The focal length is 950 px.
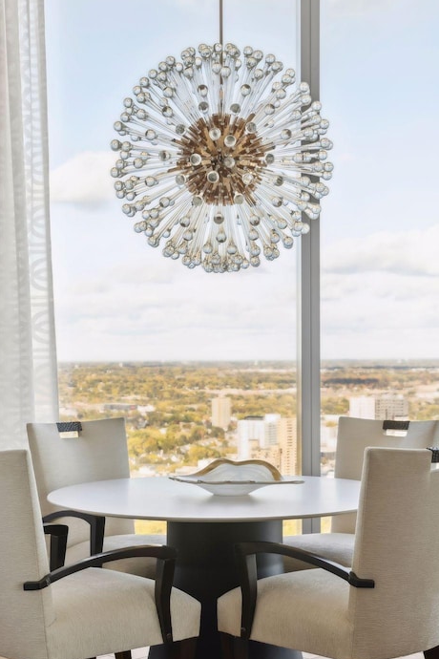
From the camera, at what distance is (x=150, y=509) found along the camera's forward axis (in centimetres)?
276

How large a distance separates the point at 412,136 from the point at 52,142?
170 cm

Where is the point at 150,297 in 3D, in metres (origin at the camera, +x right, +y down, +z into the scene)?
(-0.33, -0.15, 4.47)

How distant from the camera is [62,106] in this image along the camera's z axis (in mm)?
4491

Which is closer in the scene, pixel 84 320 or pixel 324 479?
pixel 324 479

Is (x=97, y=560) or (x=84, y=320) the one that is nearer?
(x=97, y=560)

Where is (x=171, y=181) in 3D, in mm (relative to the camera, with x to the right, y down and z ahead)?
(-171, -524, 3387)

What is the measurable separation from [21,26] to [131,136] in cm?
141

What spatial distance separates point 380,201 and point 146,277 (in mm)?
1157

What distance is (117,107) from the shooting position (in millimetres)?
4495

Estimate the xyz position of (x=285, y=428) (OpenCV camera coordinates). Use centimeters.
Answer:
(31, 47, 448)

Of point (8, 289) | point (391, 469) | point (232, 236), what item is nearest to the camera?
point (391, 469)

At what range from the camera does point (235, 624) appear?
2.71 meters

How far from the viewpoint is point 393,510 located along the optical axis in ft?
8.13

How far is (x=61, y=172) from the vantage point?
177 inches

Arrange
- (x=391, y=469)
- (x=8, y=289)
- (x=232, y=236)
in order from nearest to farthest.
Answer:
1. (x=391, y=469)
2. (x=232, y=236)
3. (x=8, y=289)

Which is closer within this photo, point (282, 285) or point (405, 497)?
point (405, 497)

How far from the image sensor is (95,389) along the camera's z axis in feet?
14.7

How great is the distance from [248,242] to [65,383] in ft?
5.30

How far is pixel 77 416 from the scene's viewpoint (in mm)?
4489

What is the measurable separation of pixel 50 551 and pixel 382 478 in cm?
145

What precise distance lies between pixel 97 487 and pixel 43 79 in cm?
194

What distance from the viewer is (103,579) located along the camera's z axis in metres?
2.77
